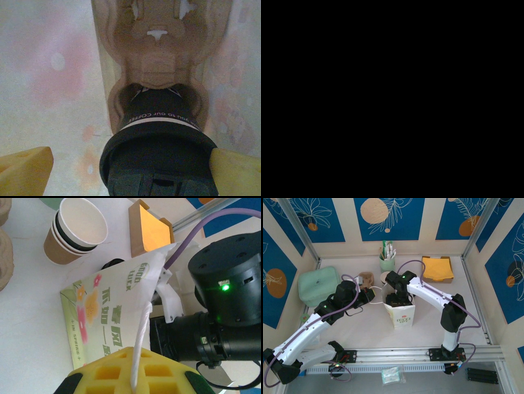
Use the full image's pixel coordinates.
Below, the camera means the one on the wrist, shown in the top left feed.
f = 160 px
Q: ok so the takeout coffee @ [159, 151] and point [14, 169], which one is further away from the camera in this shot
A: That's the takeout coffee @ [159, 151].
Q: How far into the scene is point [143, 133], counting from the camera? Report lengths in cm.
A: Depth: 9.3 cm.
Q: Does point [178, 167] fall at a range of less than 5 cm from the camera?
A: Nope.
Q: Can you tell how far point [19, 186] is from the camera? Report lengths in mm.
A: Approximately 68 mm.
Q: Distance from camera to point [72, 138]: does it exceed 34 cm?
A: Nope.
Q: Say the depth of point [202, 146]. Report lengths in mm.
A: I'd say 95 mm.
